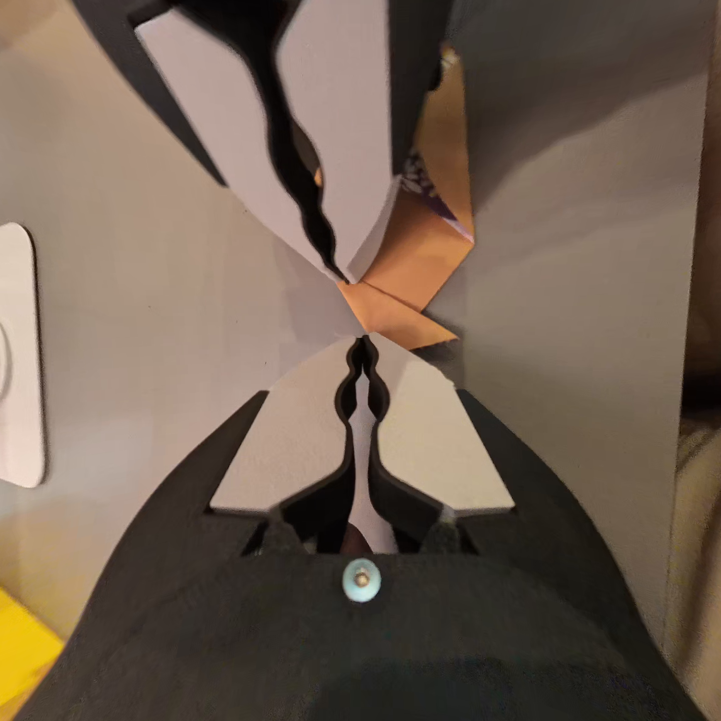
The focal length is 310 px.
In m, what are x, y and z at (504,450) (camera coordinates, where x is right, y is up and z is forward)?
(0.035, -0.022, 0.074)

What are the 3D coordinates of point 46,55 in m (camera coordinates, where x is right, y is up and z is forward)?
(-0.241, 0.234, 0.246)

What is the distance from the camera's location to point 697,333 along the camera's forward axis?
146 mm

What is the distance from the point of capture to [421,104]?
77mm

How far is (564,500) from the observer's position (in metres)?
0.063

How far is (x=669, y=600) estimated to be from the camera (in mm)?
122

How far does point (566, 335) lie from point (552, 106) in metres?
0.084

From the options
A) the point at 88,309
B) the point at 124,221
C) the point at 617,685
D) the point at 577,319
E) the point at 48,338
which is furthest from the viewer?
the point at 48,338

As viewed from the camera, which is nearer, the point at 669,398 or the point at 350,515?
the point at 669,398

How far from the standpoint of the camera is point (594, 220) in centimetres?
10.9

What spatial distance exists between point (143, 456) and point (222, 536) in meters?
0.204

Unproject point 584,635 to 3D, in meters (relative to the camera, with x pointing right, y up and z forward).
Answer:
(0.031, -0.038, 0.042)

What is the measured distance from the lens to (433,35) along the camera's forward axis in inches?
2.64

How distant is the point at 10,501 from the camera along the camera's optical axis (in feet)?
0.987

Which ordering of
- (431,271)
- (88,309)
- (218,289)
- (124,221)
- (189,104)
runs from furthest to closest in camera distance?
(88,309)
(124,221)
(218,289)
(431,271)
(189,104)

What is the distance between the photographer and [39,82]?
0.821 feet

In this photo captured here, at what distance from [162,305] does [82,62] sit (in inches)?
7.52

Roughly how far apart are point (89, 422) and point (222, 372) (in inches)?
5.73

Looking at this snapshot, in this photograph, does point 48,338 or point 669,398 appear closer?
point 669,398

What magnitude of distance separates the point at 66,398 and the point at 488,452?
0.322 metres

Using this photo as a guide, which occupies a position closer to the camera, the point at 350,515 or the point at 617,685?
the point at 617,685

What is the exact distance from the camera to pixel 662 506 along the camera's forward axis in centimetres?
10.3

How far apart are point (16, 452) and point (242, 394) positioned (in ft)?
0.887
